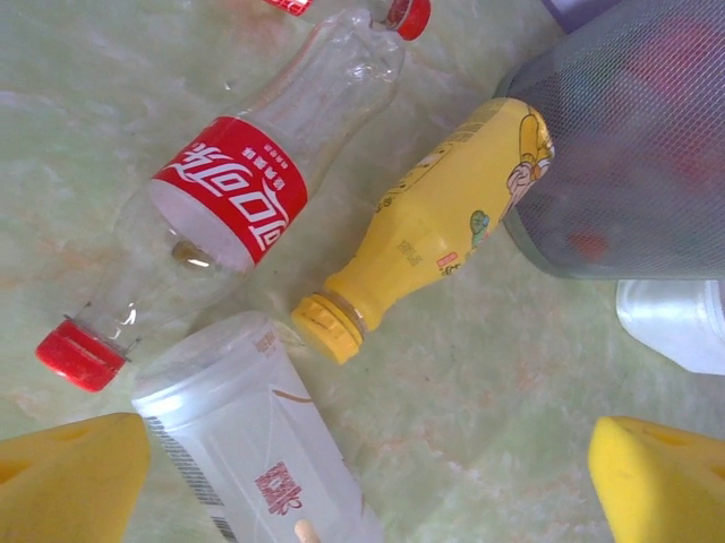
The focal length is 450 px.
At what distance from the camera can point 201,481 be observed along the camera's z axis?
0.190 m

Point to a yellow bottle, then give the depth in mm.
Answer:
(436, 221), 256 mm

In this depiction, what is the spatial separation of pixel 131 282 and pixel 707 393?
2.290 feet

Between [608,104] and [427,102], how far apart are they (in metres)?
0.126

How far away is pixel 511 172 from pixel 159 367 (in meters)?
0.228

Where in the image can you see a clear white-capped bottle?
(255, 453)

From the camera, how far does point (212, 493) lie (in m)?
0.191

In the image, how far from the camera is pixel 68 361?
0.556 ft

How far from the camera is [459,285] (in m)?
0.348

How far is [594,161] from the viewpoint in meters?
0.300

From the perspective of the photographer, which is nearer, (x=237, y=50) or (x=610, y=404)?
(x=237, y=50)

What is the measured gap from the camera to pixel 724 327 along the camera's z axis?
40.4 centimetres

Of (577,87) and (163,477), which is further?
(577,87)

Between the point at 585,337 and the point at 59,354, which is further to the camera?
the point at 585,337

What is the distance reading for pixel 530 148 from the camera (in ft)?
0.953

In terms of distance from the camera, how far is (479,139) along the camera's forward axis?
0.919ft

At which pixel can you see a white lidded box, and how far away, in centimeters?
(680, 322), 42.9 centimeters

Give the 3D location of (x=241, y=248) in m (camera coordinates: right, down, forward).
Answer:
(-0.054, -0.010, 0.198)

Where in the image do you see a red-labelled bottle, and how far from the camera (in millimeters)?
[227,192], 190 millimeters

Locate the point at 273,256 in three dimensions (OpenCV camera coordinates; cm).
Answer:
(-5.3, -0.9, 26.6)

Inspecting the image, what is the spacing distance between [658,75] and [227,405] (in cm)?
29.8
